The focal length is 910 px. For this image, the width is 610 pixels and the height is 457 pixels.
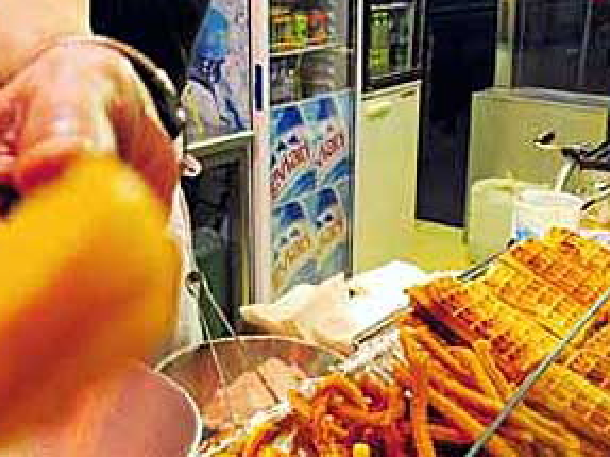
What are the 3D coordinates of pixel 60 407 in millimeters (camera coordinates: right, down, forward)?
(-85, 62, 315)

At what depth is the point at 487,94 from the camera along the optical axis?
5614mm

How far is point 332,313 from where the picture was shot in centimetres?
204

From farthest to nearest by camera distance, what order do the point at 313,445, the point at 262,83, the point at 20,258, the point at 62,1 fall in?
the point at 262,83
the point at 313,445
the point at 62,1
the point at 20,258

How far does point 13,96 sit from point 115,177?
0.36 ft

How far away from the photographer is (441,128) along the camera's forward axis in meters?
7.02

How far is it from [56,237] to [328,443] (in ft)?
2.66

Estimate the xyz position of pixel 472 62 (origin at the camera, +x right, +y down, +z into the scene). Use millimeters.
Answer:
(1236, -1223, 6759)

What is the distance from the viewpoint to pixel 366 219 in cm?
489

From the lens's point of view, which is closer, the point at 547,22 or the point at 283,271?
the point at 283,271

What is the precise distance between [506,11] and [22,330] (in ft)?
19.0

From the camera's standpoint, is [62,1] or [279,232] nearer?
[62,1]

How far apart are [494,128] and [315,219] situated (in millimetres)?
1711

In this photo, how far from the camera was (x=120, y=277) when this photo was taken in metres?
0.32

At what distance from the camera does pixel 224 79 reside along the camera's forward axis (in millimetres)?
3865

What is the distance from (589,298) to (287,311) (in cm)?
82

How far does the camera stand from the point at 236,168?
3.94 metres

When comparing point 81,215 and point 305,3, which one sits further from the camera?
point 305,3

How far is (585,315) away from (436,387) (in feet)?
1.08

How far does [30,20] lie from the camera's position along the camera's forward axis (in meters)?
0.77

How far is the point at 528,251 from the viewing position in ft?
4.89

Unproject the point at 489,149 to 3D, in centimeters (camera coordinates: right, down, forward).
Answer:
(113, -48, 560)

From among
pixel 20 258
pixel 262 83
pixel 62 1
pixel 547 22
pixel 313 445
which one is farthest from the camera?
pixel 547 22
